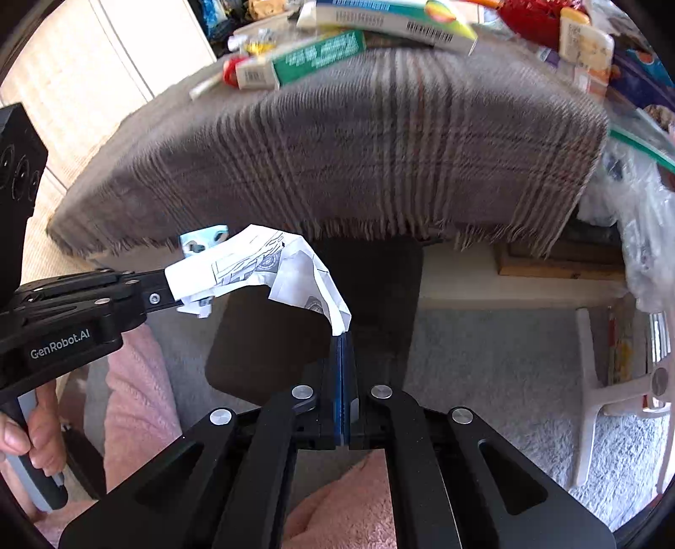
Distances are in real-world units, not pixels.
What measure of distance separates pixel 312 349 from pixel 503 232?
0.20 meters

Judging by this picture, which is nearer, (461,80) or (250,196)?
(461,80)

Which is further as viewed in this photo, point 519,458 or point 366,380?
point 366,380

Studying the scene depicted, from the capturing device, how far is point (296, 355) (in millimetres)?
217

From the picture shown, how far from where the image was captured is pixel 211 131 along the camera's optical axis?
151mm

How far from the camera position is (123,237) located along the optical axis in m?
0.30

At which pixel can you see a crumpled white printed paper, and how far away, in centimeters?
(271,266), 12.3 centimeters

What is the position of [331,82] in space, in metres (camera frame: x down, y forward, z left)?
(-0.122, 0.129, 0.003)

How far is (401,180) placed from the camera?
0.579 feet

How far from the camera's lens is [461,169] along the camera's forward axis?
154 mm

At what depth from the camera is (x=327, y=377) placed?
0.09 metres

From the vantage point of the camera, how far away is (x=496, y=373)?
0.35 meters

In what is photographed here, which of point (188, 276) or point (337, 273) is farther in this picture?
point (337, 273)

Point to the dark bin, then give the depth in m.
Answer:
(379, 286), 0.229 m

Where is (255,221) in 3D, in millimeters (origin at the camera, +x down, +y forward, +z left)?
(-56, 247, 81)

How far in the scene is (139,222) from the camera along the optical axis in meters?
0.26

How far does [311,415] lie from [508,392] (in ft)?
1.38

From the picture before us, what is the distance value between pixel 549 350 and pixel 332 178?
0.46m

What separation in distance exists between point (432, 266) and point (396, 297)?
23.6cm

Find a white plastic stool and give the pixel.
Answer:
(611, 393)
